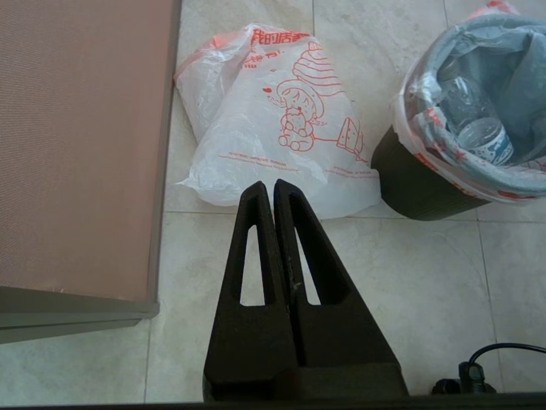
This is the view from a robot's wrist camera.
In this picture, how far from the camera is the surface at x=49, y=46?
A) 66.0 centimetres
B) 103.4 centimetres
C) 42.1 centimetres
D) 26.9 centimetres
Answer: D)
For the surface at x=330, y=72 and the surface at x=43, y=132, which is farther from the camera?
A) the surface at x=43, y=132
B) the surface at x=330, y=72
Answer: B)
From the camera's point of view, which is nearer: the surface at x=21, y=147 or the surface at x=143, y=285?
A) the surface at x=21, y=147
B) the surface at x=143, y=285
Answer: A)
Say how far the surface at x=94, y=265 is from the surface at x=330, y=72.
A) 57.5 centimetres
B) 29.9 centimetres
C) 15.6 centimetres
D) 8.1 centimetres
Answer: A)
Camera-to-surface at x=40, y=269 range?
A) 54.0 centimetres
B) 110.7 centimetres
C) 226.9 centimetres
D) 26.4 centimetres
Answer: D)
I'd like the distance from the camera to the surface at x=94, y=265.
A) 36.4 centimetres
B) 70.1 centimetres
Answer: A)
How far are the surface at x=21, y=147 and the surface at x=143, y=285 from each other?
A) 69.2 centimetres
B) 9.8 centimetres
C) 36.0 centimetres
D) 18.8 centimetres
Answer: C)
